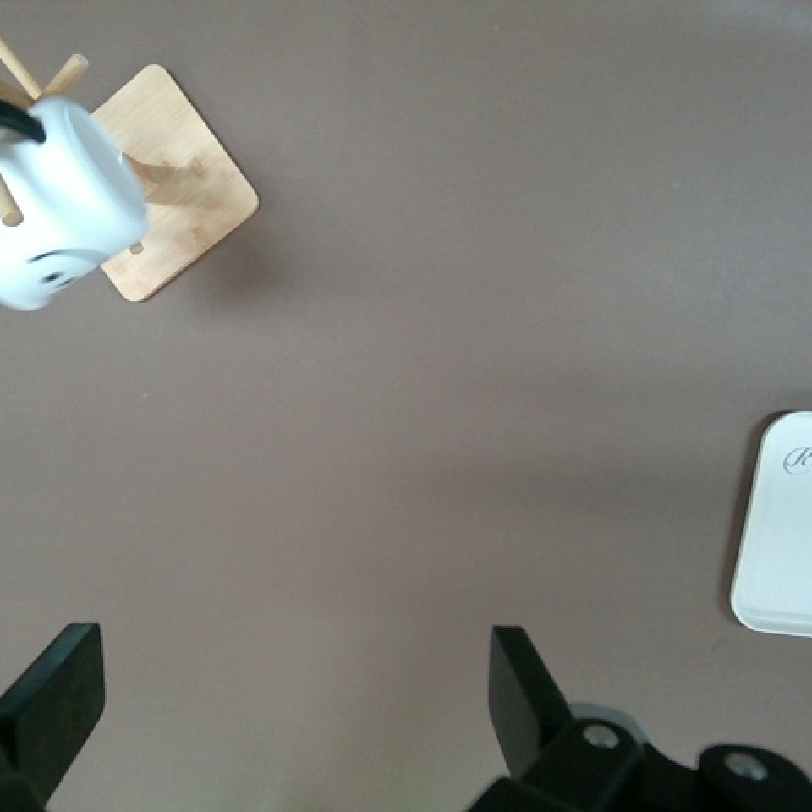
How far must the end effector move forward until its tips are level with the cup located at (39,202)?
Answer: Approx. 7 in.
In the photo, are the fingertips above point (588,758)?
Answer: Yes.
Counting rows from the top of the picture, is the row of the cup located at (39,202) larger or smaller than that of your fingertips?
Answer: The row number is smaller for the cup located at (39,202).
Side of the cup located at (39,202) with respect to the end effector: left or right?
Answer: From what I can see, left.
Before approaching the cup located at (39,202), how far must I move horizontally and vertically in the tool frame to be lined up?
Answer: Go 6 in to the left and 6 in up.
